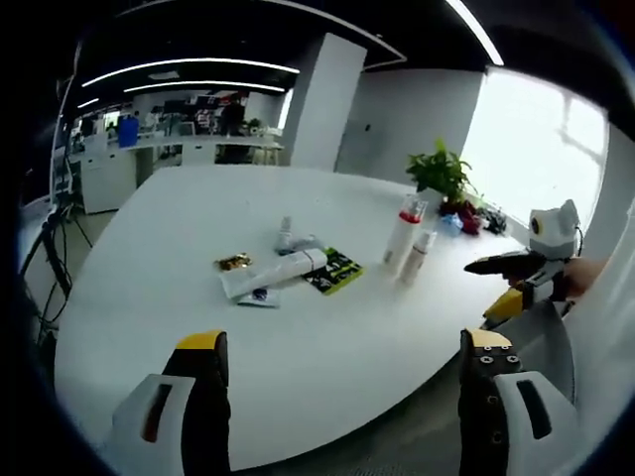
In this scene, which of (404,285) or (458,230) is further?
(458,230)

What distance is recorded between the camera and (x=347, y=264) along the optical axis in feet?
1.40

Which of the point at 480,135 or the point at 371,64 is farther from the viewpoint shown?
the point at 371,64

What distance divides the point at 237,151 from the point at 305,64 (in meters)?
1.74

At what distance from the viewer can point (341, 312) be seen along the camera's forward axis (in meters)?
0.31

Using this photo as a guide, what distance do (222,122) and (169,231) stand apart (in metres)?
4.00

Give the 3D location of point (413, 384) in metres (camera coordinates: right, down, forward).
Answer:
(0.097, 0.183, 0.217)

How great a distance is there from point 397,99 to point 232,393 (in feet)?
11.33

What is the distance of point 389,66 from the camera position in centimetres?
245.2

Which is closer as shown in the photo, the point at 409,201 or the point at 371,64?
the point at 409,201

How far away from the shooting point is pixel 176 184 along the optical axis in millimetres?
580

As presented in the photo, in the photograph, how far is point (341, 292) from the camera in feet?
1.16

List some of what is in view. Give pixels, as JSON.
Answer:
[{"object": "table", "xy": [149, 298]}]

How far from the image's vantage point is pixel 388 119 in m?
2.71

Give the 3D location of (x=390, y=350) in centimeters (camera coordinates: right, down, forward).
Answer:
(7.3, 15.0, 26.3)

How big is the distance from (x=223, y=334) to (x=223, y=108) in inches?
172.92

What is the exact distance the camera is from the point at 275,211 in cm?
56.6

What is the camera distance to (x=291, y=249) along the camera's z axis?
419mm
